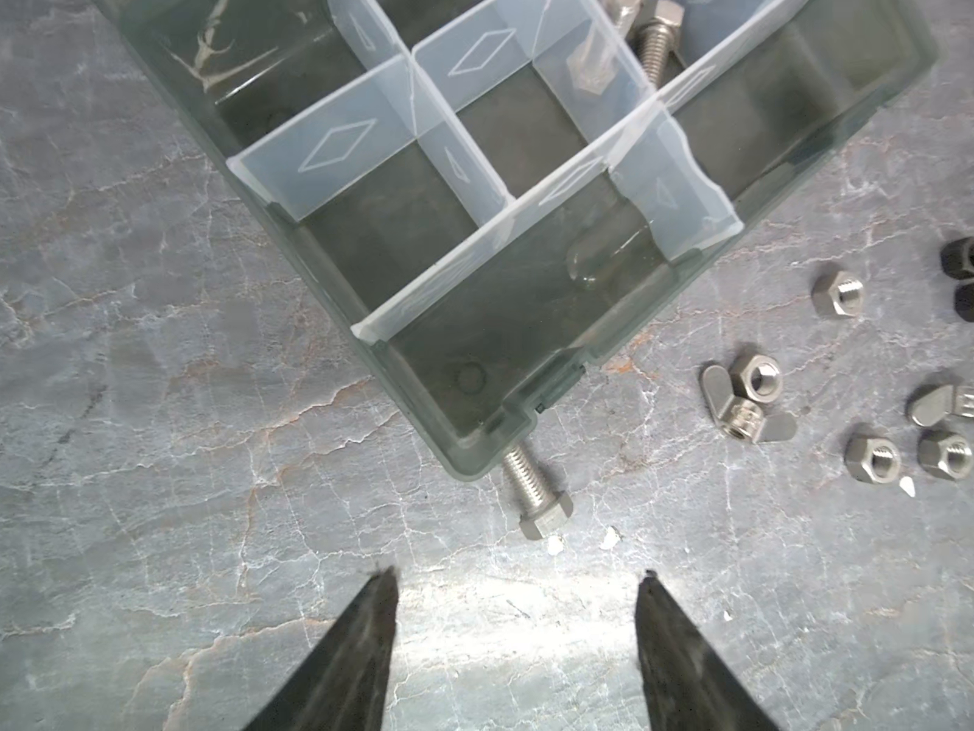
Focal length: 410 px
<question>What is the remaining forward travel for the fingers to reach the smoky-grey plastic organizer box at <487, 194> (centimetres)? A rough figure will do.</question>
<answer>roughly 11 cm</answer>
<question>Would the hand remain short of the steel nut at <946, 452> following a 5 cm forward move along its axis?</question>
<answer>yes</answer>
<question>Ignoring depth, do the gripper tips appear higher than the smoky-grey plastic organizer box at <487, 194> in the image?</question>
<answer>no</answer>
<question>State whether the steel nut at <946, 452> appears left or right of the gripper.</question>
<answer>right</answer>
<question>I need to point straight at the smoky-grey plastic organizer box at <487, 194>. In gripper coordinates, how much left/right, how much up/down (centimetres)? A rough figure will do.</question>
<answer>1 cm left, then 7 cm up</answer>
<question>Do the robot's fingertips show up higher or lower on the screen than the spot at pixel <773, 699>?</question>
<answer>higher</answer>
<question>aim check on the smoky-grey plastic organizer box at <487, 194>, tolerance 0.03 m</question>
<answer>no</answer>
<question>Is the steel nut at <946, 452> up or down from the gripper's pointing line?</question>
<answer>down</answer>
